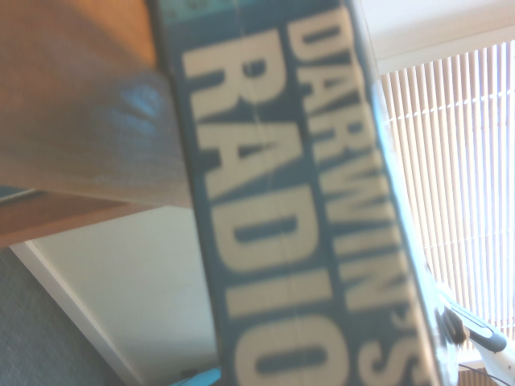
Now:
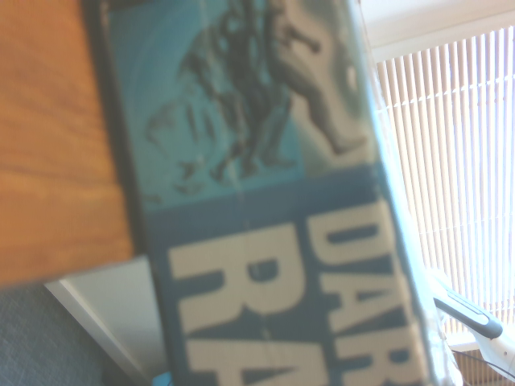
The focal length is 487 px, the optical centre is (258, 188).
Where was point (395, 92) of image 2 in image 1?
[399, 104]
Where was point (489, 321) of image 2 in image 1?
[493, 334]
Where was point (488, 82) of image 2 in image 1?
[490, 96]
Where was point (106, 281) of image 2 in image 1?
[111, 291]
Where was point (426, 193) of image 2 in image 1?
[430, 206]
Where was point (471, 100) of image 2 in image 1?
[474, 113]
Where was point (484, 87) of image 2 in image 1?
[486, 100]
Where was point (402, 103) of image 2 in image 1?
[406, 115]
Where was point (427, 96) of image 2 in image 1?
[431, 109]
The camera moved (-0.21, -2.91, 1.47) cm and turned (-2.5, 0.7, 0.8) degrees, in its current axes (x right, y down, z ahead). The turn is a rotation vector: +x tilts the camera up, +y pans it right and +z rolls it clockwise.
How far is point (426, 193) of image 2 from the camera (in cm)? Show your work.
Same point in image 1: (430, 206)
Lens distortion: small
With the camera's turn undone = (430, 206) rotated by (2.5, -0.7, -0.8) degrees = (423, 182)
Disparity in y = 182 − 193 = -11 px
Pixels from centre = 182 − 188 = -6 px
Depth = (focal length × move down − pixels from centre × move ahead) / disparity = (487 × (-2.91) − (-6) × 1.47) / (-11) = (-1417.17 − (-8.82)) / (-11) = -1408.35 / (-11) = 128.0 cm
